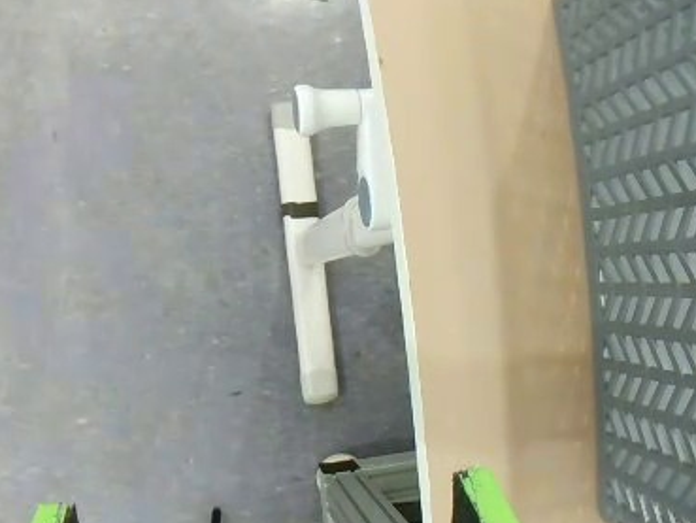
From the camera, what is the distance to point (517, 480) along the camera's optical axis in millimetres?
303

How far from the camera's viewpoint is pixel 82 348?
42.83 inches

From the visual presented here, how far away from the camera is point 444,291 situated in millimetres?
296

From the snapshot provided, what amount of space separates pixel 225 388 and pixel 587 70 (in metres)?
0.955

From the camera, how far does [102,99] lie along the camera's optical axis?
1103 millimetres

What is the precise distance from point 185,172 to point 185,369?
0.335 m

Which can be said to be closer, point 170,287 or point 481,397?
point 481,397

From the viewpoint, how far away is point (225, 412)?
1.137 metres

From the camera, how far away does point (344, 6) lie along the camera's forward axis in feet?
3.936

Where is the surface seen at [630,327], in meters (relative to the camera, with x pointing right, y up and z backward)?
(0.122, -0.027, -0.276)

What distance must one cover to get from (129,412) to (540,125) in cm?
97.2

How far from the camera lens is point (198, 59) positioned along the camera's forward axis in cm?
114.1

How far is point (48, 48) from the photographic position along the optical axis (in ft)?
3.552

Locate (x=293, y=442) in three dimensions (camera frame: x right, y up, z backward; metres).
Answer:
(-0.093, -0.316, -1.161)

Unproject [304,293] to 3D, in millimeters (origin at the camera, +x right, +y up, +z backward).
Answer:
(-71, -53, -1123)

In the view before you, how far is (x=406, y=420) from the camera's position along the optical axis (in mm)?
1205

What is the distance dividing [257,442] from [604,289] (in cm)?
94.4

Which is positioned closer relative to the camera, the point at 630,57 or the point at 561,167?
the point at 630,57

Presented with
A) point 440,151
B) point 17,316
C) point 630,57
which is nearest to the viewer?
point 630,57

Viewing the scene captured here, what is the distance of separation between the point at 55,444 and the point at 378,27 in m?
1.026

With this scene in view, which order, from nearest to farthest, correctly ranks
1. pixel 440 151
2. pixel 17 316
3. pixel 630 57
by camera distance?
pixel 630 57
pixel 440 151
pixel 17 316

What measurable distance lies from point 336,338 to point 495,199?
35.29 inches

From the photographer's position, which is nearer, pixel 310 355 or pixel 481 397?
pixel 481 397
